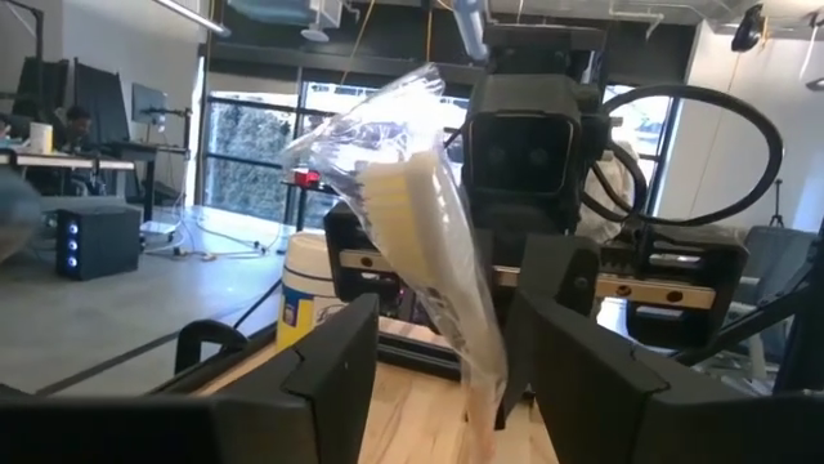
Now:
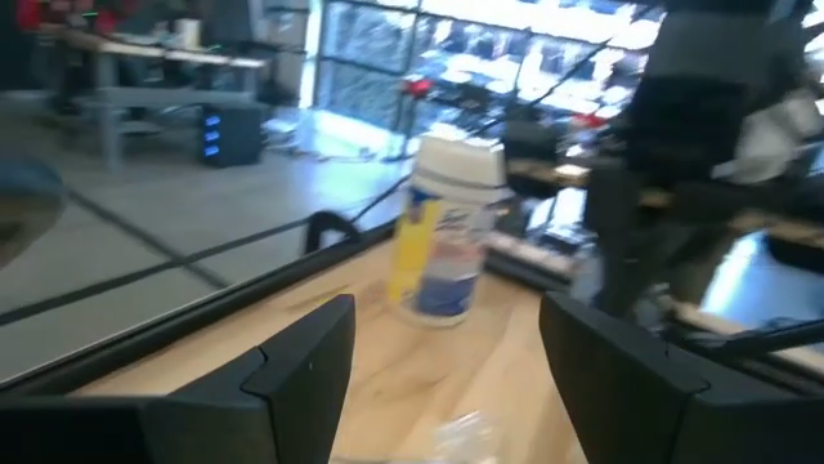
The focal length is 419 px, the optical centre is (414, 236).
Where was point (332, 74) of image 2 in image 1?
[217, 170]
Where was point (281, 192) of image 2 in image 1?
[162, 299]
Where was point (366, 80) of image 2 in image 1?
[254, 175]
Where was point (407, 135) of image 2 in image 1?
[299, 226]
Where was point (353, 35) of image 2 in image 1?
[237, 133]
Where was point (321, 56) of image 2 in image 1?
[204, 153]
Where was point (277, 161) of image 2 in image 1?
[159, 265]
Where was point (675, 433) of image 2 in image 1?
on the gripper
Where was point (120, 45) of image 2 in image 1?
out of view
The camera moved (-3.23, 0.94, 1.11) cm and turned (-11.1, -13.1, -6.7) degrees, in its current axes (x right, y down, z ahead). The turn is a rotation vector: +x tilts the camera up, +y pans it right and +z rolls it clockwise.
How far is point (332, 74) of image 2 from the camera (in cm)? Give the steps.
In image 1: (217, 170)
Lens distortion: small
Corrected for the turn = (217, 170) rotated by (11.1, 13.1, 6.7) degrees = (330, 74)
Parallax in x = 330 - 332 = -2 px, too small to triangulate
Depth by eye ≈ 514.2 cm
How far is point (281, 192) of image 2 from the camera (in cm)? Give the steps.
In image 1: (162, 299)
Lens distortion: small
Corrected for the turn = (162, 299) rotated by (11.1, 13.1, 6.7) degrees = (279, 194)
Parallax in x = 279 - 281 = -2 px, too small to triangulate
Depth by eye ≈ 317.2 cm
